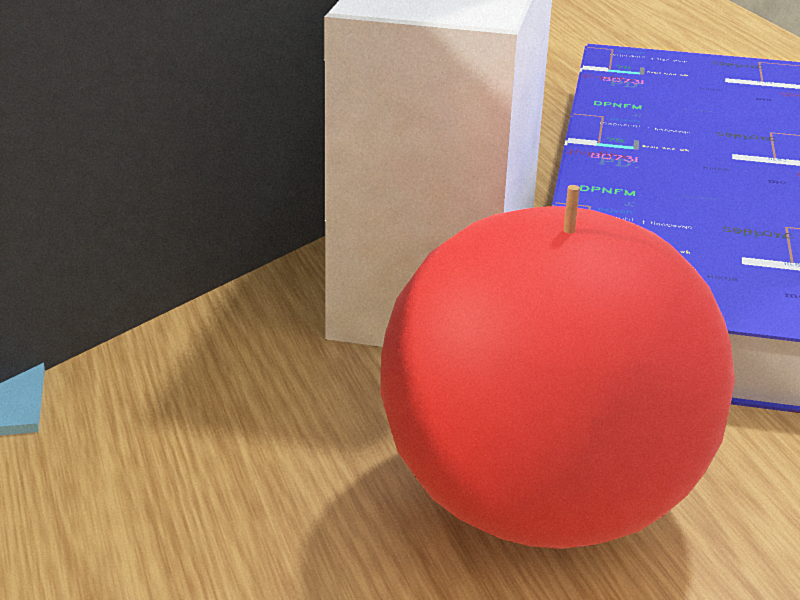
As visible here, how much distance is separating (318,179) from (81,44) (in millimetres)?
109

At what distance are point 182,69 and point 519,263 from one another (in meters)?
0.136

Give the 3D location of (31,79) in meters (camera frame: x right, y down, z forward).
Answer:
(-0.092, -0.055, 0.312)

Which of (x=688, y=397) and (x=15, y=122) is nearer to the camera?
(x=688, y=397)

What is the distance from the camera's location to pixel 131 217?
354 mm

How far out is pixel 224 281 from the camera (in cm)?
39.3

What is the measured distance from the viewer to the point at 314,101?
0.397 m

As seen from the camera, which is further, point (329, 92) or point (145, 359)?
point (145, 359)

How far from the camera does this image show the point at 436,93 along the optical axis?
0.322 metres

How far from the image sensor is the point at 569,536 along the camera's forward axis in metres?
0.266

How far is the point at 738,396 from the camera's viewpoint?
0.344 m

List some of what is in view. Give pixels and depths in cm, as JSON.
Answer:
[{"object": "box", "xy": [422, 138], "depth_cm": 32.9}]

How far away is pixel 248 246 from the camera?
1.301ft

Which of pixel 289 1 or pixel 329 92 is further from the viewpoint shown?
pixel 289 1

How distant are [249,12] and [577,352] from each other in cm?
16.6

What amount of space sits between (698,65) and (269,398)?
265 mm

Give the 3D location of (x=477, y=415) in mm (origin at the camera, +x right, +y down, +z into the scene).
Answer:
(16, 23, 254)

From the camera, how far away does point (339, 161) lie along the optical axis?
1.106 ft
